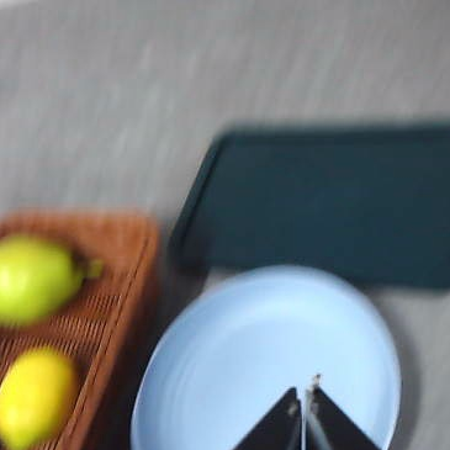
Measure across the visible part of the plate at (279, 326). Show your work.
Actual span ≈ 20.0 cm
Edges: (136, 404), (394, 342)
Span in the image = √((394 − 136)² + (404 − 342)²) = 265 px
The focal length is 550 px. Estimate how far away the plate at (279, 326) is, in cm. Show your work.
Distance from the camera = focal length × actual span / span in the image = 550 × 20.0 / 265 = 41.5 cm
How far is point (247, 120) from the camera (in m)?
0.550
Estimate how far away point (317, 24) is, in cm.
58.4
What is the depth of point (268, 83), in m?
0.567
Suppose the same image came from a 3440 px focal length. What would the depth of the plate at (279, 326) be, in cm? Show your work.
Distance from the camera = focal length × actual span / span in the image = 3440 × 20.0 / 265 = 259.6 cm
